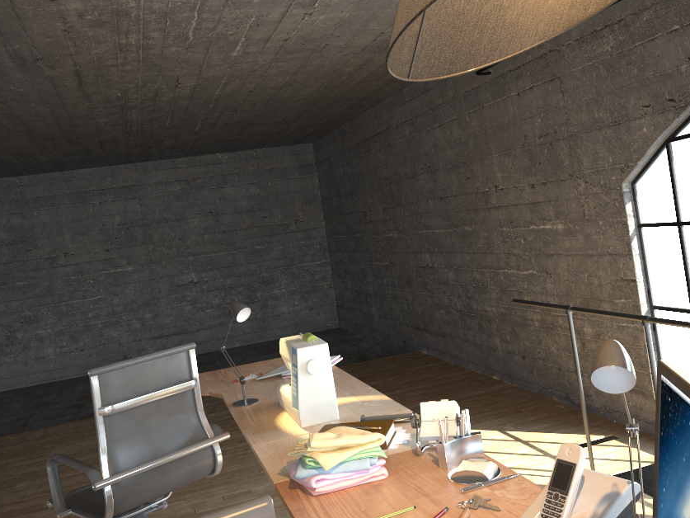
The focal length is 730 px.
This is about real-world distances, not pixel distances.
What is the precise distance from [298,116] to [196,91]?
6.93ft

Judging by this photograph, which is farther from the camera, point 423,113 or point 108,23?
point 423,113

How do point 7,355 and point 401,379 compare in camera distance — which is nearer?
point 401,379

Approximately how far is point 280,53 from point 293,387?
2691mm

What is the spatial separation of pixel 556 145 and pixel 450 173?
61.8 inches

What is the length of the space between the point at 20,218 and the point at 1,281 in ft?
2.62

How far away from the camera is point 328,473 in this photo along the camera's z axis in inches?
74.1

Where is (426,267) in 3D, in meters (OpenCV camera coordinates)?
(0.76, 0.08, 6.77)

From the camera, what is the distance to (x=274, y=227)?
32.6ft

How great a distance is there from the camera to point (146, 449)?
8.98ft

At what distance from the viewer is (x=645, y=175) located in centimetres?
2681

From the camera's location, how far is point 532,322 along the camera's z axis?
5.07 m

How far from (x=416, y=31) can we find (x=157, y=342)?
29.4ft

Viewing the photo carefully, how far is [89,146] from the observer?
7.39 meters

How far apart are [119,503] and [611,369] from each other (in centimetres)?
199

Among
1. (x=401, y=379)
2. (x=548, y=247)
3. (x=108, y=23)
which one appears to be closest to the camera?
(x=108, y=23)

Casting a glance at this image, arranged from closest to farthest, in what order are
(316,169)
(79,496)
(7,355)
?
1. (79,496)
2. (7,355)
3. (316,169)

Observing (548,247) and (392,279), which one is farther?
(392,279)

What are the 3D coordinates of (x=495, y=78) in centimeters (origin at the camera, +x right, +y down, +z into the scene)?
(105, -126, 500)

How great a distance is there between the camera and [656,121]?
3.57 m

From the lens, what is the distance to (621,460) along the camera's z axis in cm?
376

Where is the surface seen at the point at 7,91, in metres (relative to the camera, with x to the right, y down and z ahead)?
(-2.14, -1.06, 4.55)

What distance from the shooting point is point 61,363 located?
923 centimetres
